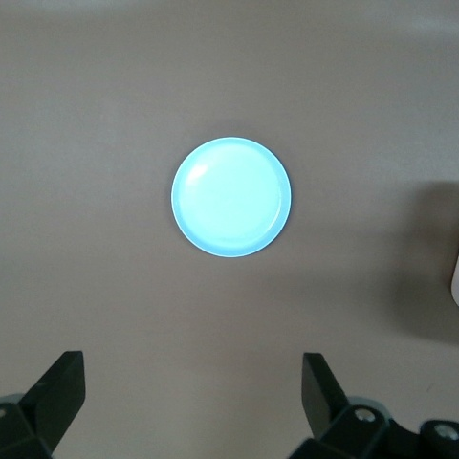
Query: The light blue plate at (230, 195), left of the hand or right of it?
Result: right
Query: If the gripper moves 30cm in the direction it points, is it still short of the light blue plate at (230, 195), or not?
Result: yep
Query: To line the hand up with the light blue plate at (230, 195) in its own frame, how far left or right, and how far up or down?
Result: right 3.3cm; up 8.5cm
